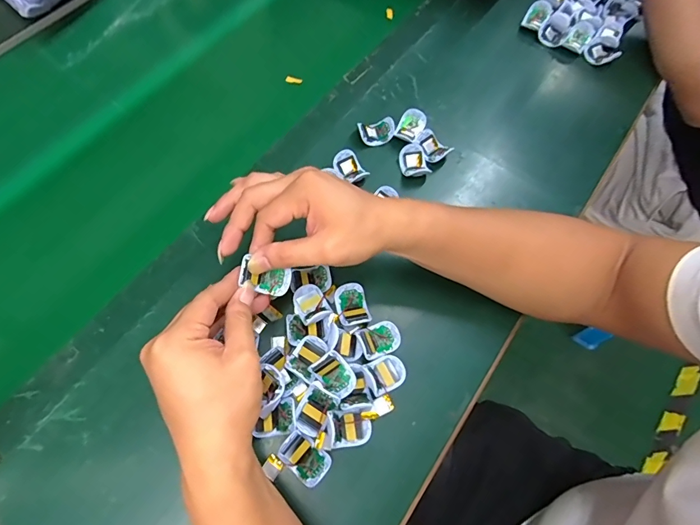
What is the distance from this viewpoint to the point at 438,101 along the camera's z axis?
0.542 m

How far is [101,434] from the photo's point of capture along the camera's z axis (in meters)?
0.335

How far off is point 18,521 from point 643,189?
940mm

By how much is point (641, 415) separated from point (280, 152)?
4.072 ft

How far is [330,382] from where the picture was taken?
36.9 cm

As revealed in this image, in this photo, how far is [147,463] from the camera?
33.5 centimetres

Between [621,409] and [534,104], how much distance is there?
100.5 centimetres

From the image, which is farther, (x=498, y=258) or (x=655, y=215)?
(x=655, y=215)

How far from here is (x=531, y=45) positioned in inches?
24.19

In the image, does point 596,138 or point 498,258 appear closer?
point 498,258

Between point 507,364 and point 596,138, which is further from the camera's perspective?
point 507,364

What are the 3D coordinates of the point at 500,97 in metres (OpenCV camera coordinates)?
(0.198, -0.221, 0.565)

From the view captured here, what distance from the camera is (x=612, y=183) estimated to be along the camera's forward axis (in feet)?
2.578

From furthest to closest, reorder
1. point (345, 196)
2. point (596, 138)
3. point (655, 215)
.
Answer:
point (655, 215) → point (596, 138) → point (345, 196)

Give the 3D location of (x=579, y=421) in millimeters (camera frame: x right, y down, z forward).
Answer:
(628, 441, 1194)

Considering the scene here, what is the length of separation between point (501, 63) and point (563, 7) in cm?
11.9

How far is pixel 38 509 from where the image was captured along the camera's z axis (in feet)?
1.009

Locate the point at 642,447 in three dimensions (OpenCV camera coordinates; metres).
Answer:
(0.770, 0.494, 1.163)

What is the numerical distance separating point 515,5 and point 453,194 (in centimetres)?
37.1

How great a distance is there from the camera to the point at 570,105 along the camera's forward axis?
1.893 ft

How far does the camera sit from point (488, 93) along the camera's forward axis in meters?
0.563

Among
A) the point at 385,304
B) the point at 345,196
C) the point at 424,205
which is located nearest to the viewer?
the point at 345,196

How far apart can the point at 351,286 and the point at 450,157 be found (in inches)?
8.49
